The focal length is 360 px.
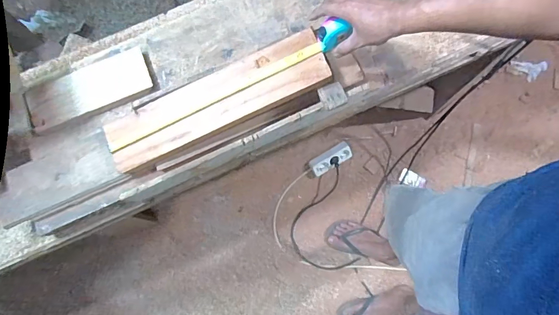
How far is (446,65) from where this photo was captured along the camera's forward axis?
79.2 cm

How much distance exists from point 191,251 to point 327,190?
1.841ft

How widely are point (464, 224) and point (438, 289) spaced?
98 mm

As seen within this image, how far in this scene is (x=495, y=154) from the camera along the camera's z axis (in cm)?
138.9

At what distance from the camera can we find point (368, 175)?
1.368 m

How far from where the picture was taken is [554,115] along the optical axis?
1.463 m

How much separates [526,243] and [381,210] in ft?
3.428

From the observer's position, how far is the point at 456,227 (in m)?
0.506

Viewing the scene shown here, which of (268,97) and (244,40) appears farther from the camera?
(244,40)

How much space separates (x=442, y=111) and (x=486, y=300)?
115.1 cm

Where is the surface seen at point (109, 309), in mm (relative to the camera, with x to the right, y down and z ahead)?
(-631, 562, 1336)

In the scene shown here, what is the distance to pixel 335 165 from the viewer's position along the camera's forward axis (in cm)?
130.6

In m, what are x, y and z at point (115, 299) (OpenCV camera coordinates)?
(-0.614, 0.529, 1.345)

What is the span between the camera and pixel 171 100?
0.702 metres

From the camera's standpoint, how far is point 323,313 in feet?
4.167

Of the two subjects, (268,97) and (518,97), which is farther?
(518,97)

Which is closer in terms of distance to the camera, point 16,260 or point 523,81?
point 16,260

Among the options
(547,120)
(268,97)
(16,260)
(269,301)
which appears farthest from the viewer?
(547,120)

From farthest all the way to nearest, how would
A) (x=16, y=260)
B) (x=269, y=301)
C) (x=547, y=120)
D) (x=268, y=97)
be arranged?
(x=547, y=120), (x=269, y=301), (x=16, y=260), (x=268, y=97)

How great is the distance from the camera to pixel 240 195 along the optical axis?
4.482ft

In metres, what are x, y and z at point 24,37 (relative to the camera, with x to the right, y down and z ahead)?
(-0.990, -0.466, 1.396)

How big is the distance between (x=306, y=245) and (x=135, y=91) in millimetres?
822

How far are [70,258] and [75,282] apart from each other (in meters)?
0.092
